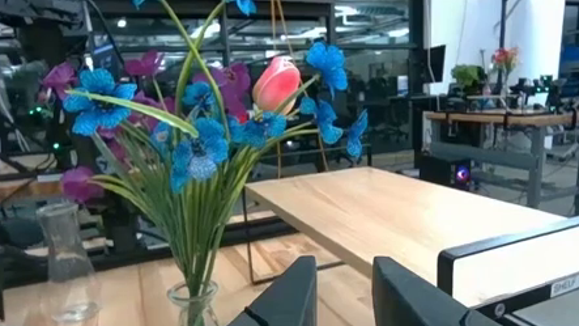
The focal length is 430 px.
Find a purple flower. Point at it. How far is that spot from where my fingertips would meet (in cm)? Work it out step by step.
Where the fingertips would meet: at (354, 277), depth ≈ 10.9 cm
Purple flower: at (81, 190), depth ≈ 63.3 cm
Ahead = object depth - fingertip depth = 63.3 - 10.9 = 52.4 cm
Right of the fingertips ≈ -35.7 cm
Down from the fingertips ≈ -4.0 cm
Distance = √(ahead² + right² + down²) = √(52.4² + (-35.7)² + (-4.0)²) = 63.5 cm
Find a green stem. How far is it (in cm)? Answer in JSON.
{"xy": [215, 89], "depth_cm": 26.1}
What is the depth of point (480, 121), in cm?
307.9
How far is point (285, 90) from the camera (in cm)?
29.4
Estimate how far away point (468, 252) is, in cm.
21.8
